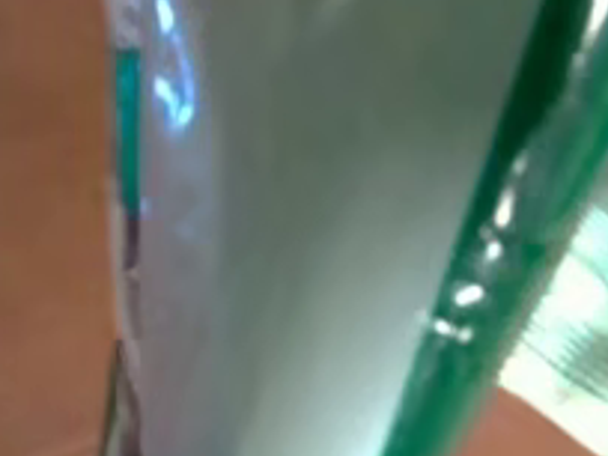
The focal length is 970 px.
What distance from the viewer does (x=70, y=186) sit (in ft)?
1.181

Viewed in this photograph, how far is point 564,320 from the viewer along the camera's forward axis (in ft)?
1.065

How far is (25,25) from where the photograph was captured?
0.359 m

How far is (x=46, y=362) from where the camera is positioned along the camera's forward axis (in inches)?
14.47

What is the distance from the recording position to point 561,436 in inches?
13.02

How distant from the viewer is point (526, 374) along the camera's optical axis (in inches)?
12.97

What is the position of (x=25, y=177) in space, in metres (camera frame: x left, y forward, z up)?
(0.108, 0.364, 0.019)

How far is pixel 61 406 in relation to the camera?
0.368 m

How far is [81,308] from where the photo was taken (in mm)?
362

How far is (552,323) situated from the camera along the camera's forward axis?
1.067 feet
